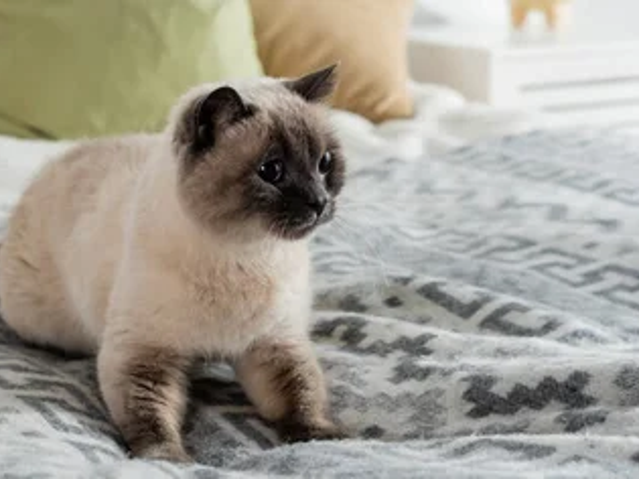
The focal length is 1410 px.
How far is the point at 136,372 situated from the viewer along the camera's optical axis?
4.11 feet

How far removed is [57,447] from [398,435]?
30 centimetres

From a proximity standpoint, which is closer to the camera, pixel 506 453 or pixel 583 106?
pixel 506 453

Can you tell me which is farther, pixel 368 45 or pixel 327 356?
pixel 368 45

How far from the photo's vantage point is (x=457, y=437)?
117 cm

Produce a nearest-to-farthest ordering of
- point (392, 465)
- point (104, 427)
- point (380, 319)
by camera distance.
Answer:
1. point (392, 465)
2. point (104, 427)
3. point (380, 319)

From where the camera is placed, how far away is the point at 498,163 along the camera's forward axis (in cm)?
230

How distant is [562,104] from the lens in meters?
3.18

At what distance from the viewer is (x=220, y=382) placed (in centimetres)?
140

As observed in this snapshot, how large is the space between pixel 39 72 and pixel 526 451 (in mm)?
1595

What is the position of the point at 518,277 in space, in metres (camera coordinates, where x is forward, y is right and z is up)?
(1.65, 0.23, -0.04)

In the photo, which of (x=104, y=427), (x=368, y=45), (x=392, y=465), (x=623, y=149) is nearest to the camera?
(x=392, y=465)

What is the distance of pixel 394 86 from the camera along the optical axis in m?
2.73

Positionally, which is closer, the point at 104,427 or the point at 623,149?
the point at 104,427

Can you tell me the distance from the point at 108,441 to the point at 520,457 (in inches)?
13.8

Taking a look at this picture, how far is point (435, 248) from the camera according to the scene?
1834 millimetres

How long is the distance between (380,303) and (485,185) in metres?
0.62

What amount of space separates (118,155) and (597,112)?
6.31 ft

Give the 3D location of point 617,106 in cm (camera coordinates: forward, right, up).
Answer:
(325, 68, 30)

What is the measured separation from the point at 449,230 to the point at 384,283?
34 centimetres

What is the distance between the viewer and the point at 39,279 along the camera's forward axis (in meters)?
1.51

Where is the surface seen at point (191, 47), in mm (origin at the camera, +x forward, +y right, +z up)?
(2461, -223, 335)

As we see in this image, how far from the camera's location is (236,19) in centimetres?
256
